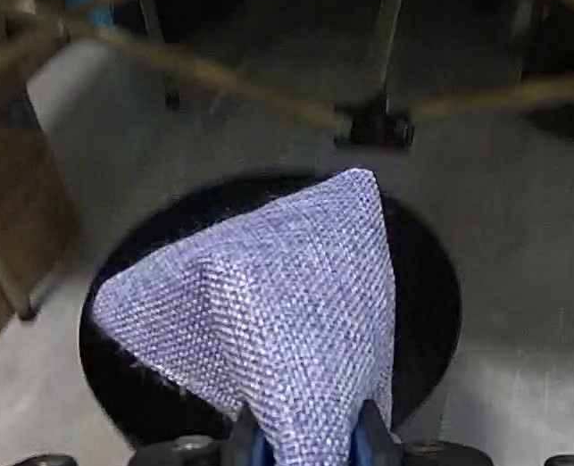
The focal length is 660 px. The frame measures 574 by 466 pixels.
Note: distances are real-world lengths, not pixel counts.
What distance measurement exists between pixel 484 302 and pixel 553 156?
10.98 inches

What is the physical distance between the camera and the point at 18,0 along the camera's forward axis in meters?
0.41

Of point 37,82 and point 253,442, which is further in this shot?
point 37,82

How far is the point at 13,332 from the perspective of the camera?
73.8 cm

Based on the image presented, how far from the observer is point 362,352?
129 mm

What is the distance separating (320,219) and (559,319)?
23.37 inches

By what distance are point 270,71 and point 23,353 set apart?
0.60 metres

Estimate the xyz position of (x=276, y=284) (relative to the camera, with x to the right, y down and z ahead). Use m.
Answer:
(-0.002, 0.010, 0.129)

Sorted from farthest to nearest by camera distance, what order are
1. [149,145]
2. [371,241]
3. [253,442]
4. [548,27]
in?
[149,145]
[548,27]
[371,241]
[253,442]

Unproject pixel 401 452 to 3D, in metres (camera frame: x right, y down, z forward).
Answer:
(0.018, 0.035, 0.103)

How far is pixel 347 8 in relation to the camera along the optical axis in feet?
3.94

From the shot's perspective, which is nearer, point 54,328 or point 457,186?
point 54,328

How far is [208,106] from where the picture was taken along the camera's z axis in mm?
1015

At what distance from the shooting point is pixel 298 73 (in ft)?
3.46

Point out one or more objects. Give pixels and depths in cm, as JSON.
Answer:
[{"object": "lilac woven cloth pouch", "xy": [273, 312], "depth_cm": 12.5}]

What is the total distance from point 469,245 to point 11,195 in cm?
52.8

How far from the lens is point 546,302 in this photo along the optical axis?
67.9 centimetres

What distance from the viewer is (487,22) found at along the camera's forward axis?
44.02 inches
